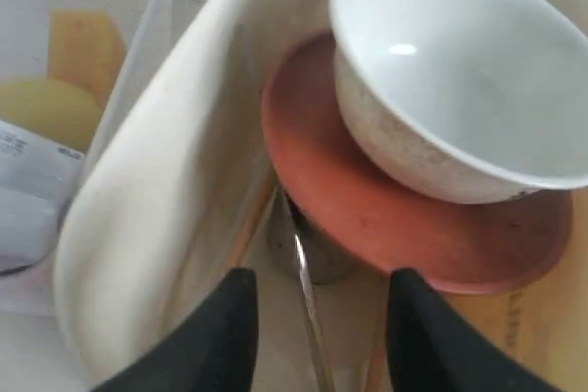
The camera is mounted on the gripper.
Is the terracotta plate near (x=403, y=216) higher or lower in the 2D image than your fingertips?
higher

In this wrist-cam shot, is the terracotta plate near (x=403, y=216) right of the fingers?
yes

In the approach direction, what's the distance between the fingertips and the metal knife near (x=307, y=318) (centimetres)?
12.5 cm

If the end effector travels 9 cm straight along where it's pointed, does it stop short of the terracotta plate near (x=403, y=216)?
no

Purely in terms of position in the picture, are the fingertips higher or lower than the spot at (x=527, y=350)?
higher

